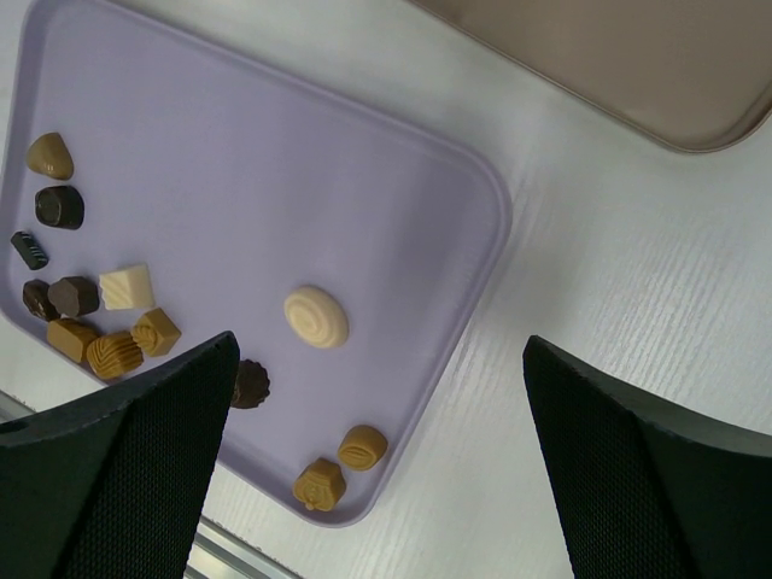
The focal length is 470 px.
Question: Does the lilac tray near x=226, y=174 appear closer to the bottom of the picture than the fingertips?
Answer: no

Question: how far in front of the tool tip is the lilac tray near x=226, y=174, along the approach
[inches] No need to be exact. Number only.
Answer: 5

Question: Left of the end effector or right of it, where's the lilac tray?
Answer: left

